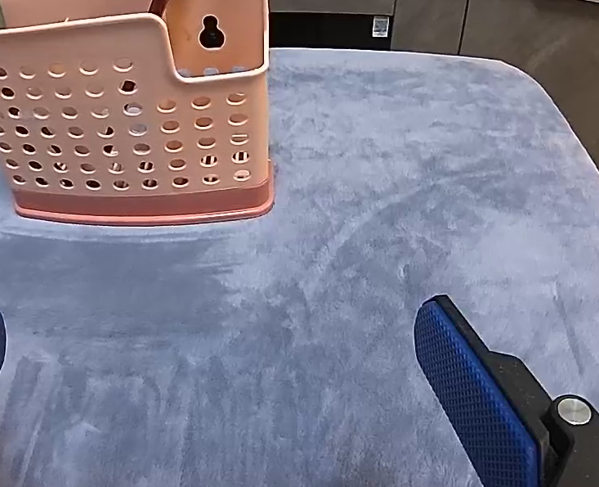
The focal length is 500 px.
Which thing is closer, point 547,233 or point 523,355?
point 523,355

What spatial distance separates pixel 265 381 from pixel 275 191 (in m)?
0.141

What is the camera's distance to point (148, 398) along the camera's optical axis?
0.241m

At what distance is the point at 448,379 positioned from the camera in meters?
0.110

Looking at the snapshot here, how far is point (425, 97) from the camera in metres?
0.433

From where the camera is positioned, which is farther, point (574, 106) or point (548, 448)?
point (574, 106)

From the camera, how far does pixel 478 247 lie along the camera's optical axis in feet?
1.040

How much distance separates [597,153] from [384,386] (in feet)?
3.117

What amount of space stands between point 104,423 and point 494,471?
0.201 meters

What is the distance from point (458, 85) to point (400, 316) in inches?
10.61

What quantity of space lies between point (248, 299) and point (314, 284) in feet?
0.128

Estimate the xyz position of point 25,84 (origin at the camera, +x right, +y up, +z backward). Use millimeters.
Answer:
(-149, 85, -238)

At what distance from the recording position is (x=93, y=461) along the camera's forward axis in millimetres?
215

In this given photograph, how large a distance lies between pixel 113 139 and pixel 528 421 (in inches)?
10.14

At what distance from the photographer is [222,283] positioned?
293 mm

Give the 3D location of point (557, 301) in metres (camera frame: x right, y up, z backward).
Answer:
(0.163, -0.041, -0.289)

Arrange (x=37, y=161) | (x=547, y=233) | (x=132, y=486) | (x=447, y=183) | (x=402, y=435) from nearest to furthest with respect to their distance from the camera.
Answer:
(x=132, y=486)
(x=402, y=435)
(x=37, y=161)
(x=547, y=233)
(x=447, y=183)

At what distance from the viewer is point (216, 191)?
31.2 cm

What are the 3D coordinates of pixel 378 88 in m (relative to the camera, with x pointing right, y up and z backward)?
(0.074, 0.135, -0.438)

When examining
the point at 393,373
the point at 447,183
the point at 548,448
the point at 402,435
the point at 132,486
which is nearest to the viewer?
the point at 548,448

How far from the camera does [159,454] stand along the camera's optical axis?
222 millimetres

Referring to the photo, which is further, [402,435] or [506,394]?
[402,435]

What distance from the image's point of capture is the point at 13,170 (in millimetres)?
291
